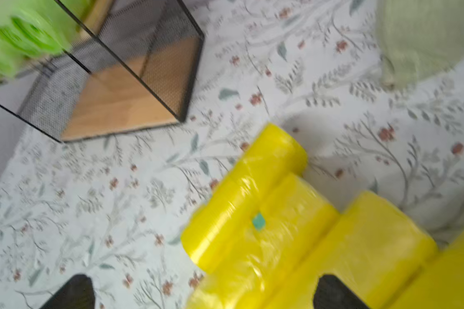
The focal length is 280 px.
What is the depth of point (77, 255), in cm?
39.1
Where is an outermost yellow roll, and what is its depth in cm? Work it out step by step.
Location: (274, 157)
Endpoints: (190, 258), (293, 138)
Size in the image = sqrt((293 - 190)^2 + (258 - 138)^2) = 158 px
Real size: about 13.4 cm
Depth = focal length * real size / size in the image = 280 * 13.4 / 158 = 23.7 cm
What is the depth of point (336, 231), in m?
0.20
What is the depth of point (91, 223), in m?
0.41
